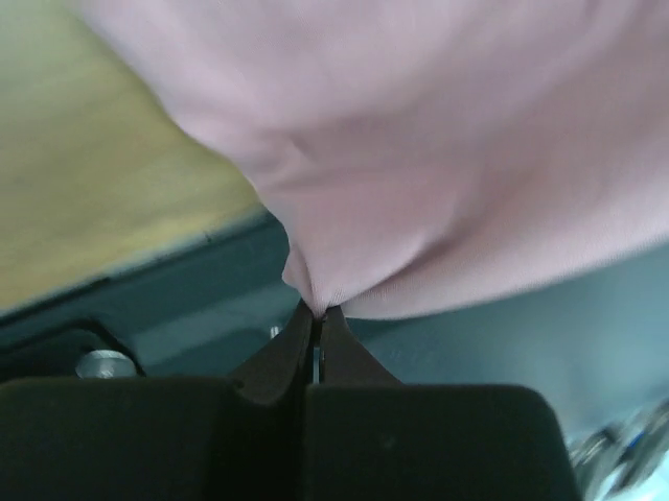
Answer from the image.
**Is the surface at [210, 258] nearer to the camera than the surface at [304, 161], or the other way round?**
The surface at [304, 161] is closer.

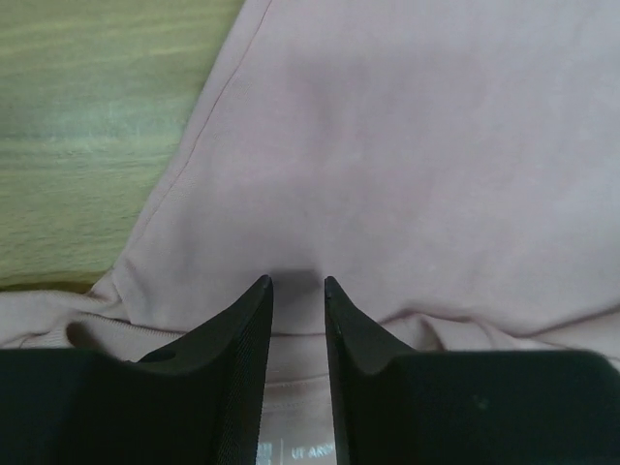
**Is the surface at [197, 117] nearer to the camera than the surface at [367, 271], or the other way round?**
The surface at [197, 117] is closer.

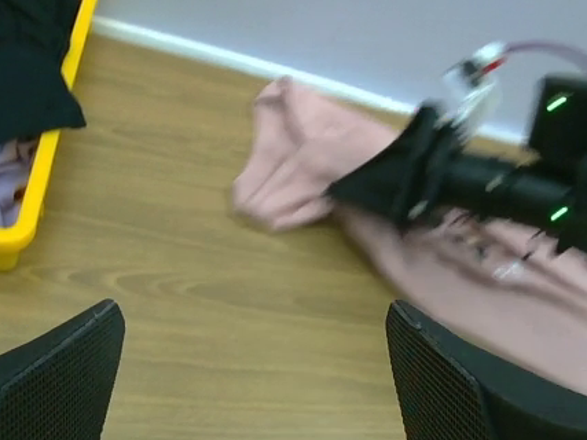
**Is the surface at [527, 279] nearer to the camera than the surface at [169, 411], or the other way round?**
The surface at [169, 411] is closer.

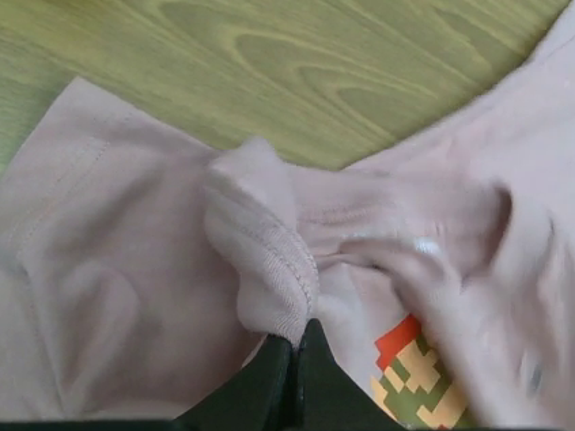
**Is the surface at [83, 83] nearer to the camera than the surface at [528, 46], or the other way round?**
The surface at [83, 83] is closer.

